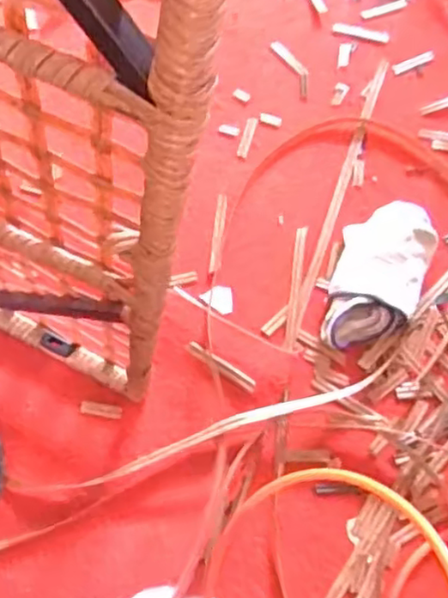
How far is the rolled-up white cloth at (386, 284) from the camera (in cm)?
69.6
